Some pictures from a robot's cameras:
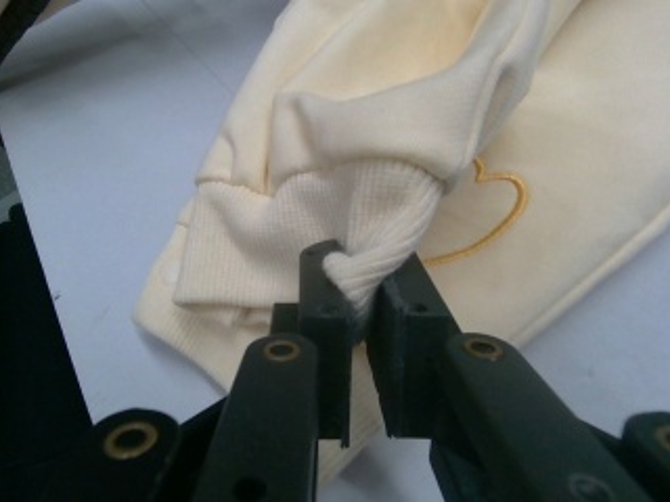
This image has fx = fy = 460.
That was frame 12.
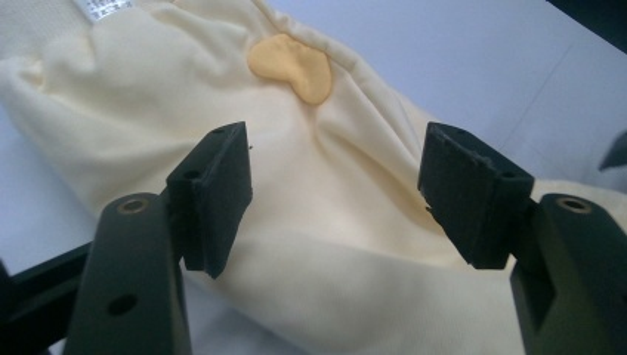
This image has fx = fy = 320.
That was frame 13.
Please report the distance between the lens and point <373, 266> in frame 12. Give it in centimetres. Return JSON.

{"value_cm": 9.1}

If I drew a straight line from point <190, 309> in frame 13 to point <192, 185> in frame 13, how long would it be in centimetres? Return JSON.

{"value_cm": 8.2}

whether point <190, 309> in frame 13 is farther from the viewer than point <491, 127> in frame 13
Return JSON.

{"value": false}

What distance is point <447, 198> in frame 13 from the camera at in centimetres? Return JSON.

{"value_cm": 9.8}

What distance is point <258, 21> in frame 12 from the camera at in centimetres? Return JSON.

{"value_cm": 24.8}

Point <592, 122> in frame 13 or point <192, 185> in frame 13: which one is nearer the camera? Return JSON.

{"value": "point <192, 185> in frame 13"}

